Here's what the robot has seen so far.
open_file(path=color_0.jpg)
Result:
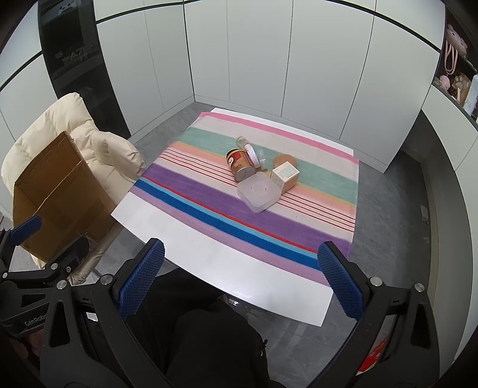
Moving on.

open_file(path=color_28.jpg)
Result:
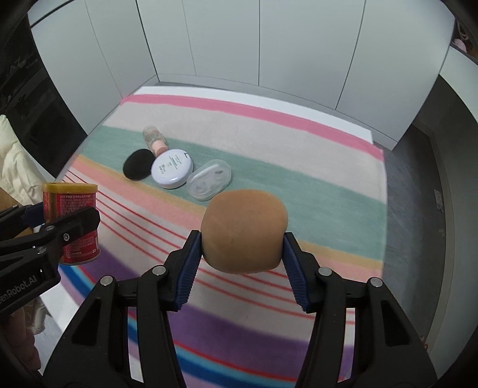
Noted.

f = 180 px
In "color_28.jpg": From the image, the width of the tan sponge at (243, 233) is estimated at 0.054 metres.
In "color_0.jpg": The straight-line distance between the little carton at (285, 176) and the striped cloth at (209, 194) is 0.181 metres.
